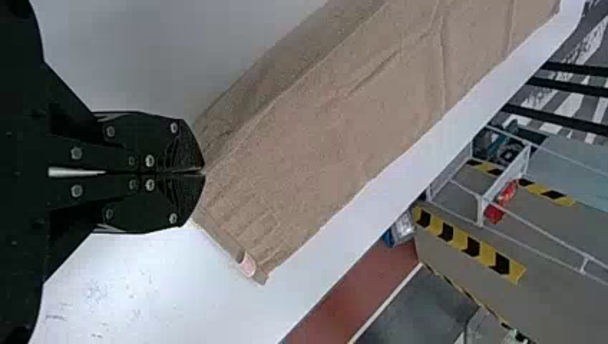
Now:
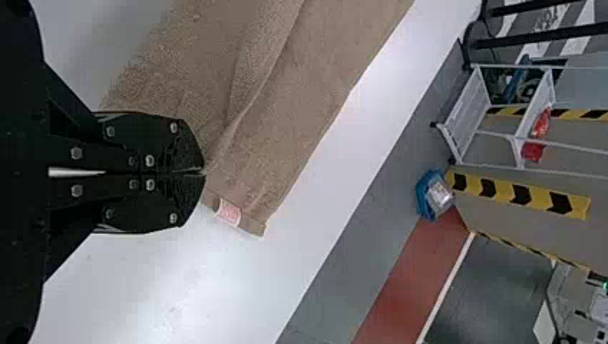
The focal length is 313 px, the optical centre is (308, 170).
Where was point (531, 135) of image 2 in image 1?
[496, 199]
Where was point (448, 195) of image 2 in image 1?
[410, 228]
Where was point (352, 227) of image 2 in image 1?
hidden
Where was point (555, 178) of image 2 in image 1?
[504, 242]
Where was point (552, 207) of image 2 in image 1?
[494, 265]
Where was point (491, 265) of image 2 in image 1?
[427, 294]
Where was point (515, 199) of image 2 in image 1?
[466, 250]
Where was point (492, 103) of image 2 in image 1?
[473, 156]
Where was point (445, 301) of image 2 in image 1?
[379, 318]
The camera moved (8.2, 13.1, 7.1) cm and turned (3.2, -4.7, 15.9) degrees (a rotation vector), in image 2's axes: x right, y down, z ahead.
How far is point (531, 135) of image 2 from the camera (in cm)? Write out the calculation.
In image 1: (496, 199)
Lens distortion: small
Without the rotation = (496, 199) rotated by (-3.2, 4.7, -15.9) degrees = (536, 159)
Disparity in y = 159 - 135 = 24 px
Pixels from centre = 159 - 170 = -11 px
Depth = (focal length * move down - pixels from centre * move ahead) / disparity = (313 * 13.1 - (-11) * 7.1) / 24 = (4100.3 - (-78.1)) / 24 = 4178.4 / 24 = 174.1 cm
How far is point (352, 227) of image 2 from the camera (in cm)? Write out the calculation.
In image 1: hidden, so can't triangulate
Depth ~ 172.2 cm
